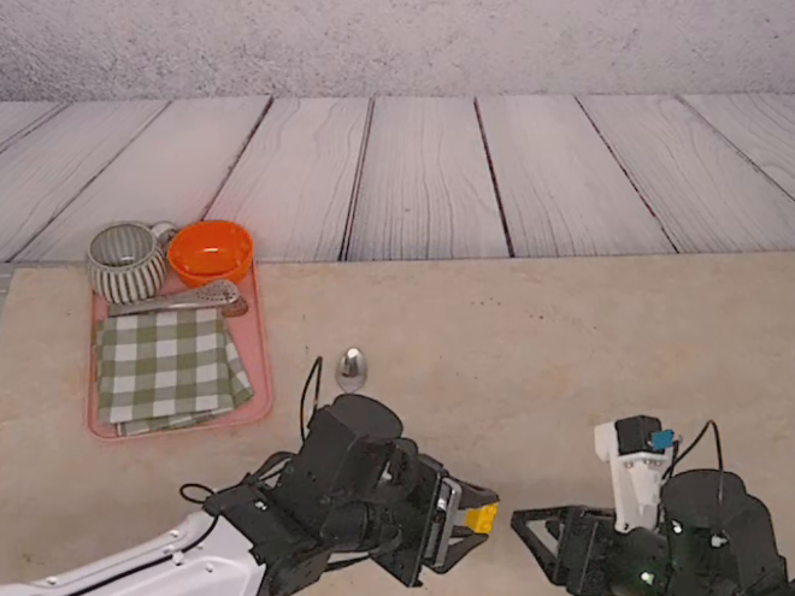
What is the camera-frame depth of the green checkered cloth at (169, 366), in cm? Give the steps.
Edges: (96, 380), (242, 352)
Actual span ≈ 18.1 cm
Span in pixels = √((242 - 96)² + (380 - 352)²) = 149 px
Focal length ≈ 910 px
Distance from the camera = focal length × actual span / span in pixels = 910 × 18.1 / 149 = 110.5 cm
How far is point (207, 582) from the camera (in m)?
0.561
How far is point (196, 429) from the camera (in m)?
1.062
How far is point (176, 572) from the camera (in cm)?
55.5
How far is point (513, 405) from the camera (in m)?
1.092
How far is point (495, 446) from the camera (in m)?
1.057
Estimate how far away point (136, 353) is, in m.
1.126
